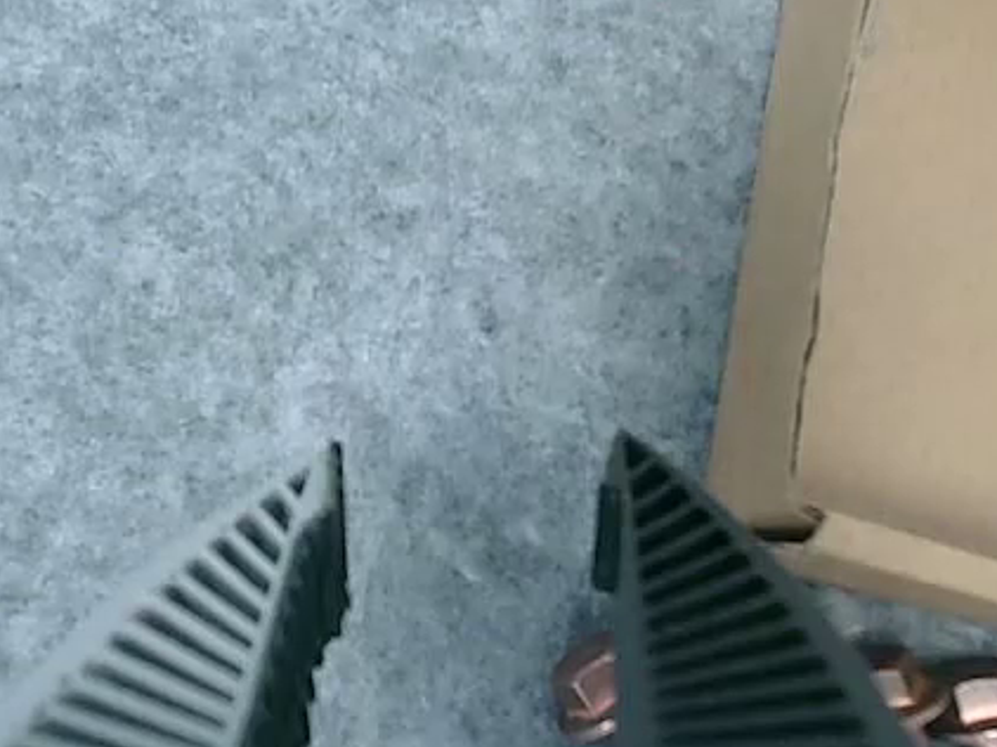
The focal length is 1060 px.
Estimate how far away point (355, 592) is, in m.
0.17
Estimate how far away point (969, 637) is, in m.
0.18
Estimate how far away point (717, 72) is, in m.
0.20
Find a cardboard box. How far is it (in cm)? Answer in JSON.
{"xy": [969, 393], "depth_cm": 19.5}
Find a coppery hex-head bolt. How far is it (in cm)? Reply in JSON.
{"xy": [587, 674], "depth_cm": 16.1}
